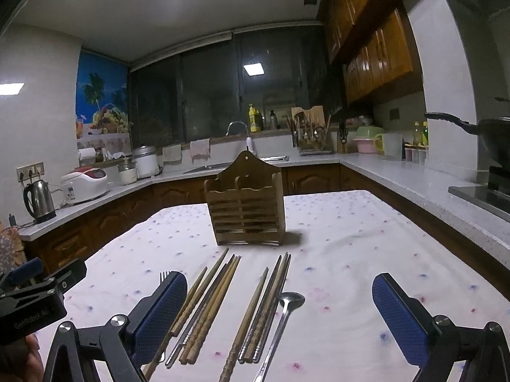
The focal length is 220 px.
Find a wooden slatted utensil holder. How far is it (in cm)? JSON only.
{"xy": [244, 200], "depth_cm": 41.9}
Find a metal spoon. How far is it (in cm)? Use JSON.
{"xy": [292, 301], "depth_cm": 26.9}
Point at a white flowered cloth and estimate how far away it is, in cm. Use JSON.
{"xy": [338, 372], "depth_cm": 15.8}
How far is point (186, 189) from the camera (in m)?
1.551
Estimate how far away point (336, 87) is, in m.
1.919
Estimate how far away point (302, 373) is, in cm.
16.3
